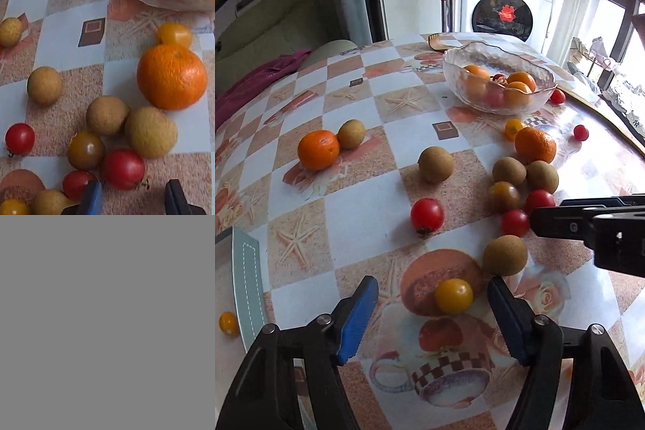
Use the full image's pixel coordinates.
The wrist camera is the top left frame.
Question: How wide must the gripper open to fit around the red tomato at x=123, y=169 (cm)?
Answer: 2.3 cm.

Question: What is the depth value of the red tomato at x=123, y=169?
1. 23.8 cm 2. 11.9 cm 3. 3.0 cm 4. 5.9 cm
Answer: 2

